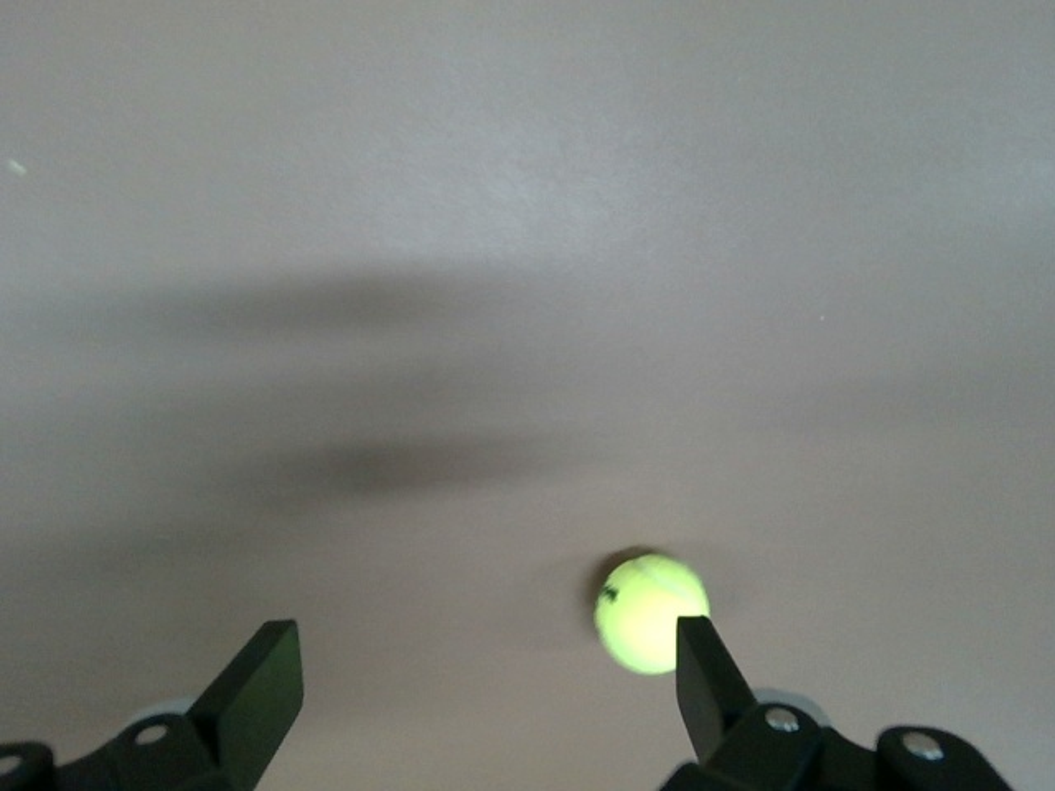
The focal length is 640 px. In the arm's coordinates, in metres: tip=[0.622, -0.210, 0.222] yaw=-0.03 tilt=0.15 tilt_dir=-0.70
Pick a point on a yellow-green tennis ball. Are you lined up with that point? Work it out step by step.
Yellow-green tennis ball: at (643, 600)
Where the gripper would land: (465, 420)
Offset right in the picture ≈ 0.099 m
Offset up in the picture ≈ -0.101 m
Picture right, in the arm's axes = (cos(yaw), sin(yaw)) = (cos(-0.03), sin(-0.03)) = (1.000, -0.030)
Picture up, in the arm's axes = (-sin(yaw), cos(yaw)) = (0.030, 1.000)
Move = offset right × picture right + offset up × picture up = 0.099 × (1.000, -0.030) + (-0.101) × (0.030, 1.000) = (0.096, -0.104) m
Goal = tip + move = (0.622, -0.210) + (0.096, -0.104) = (0.718, -0.314) m
Length of the move = √(0.096² + (-0.104)²) = 0.142 m
Lined up (within 0.02 m)? 0.142 ≥ 0.02, so no
